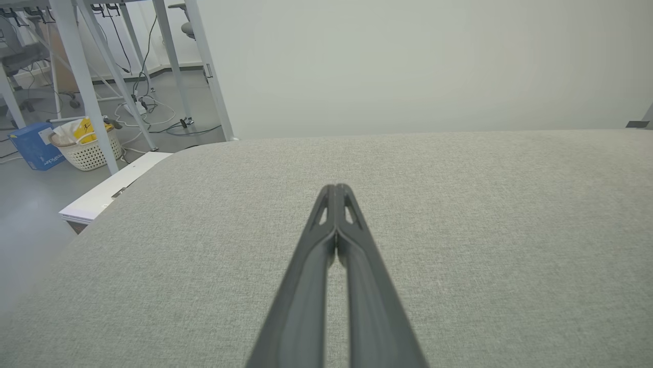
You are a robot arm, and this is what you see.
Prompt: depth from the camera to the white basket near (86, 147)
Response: Approximately 1183 mm

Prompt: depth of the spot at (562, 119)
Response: Approximately 661 mm

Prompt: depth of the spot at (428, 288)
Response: Approximately 217 mm

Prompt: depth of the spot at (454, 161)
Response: Approximately 369 mm

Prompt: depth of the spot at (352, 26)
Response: Approximately 577 mm

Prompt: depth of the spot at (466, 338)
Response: Approximately 186 mm

